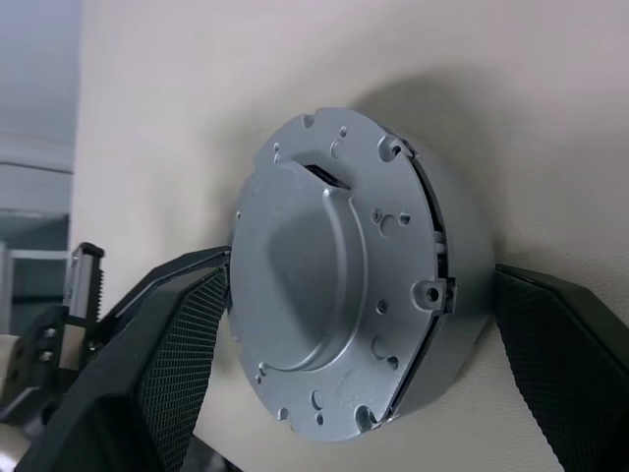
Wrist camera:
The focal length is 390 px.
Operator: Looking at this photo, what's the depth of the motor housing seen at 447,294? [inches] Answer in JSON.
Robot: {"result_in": 3.2}
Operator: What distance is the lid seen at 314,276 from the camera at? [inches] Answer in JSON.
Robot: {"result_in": 3.7}
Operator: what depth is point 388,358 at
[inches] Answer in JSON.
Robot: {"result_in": 3.3}
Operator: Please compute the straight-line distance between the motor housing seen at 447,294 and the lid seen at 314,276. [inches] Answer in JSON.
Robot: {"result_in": 1.2}
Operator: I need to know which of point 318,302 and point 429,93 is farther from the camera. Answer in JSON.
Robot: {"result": "point 429,93"}
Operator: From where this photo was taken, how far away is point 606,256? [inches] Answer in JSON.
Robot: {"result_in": 3.6}
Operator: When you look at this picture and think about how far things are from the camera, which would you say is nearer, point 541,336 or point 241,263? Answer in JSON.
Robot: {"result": "point 541,336"}
